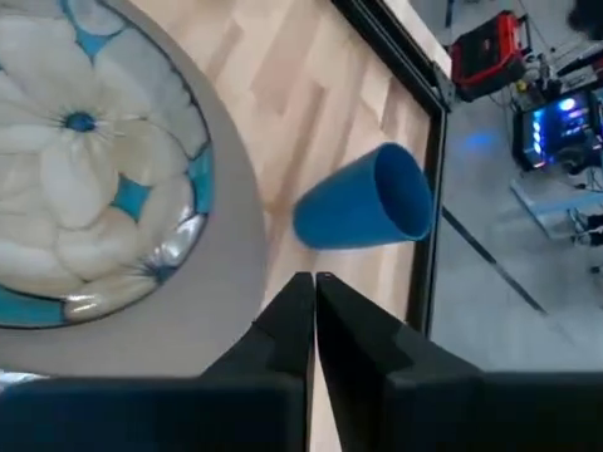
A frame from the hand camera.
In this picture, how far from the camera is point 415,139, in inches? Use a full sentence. The picture puts point 415,139 at a depth of 22.5 in.
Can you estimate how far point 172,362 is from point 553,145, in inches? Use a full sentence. The straight-line distance between point 553,145 and point 172,362 is 145.9 in.
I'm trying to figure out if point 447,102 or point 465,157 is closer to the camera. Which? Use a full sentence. Weighing point 447,102 against point 465,157 for camera distance, the nearer is point 447,102.
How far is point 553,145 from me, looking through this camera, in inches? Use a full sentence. The estimated depth of point 553,145 from the camera is 129.0 in.
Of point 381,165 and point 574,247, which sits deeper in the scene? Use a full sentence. Of the pair point 381,165 and point 574,247, the one farther out is point 574,247.
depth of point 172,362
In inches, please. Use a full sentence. Seen from the camera, point 172,362 lies at a depth of 10.3 in.
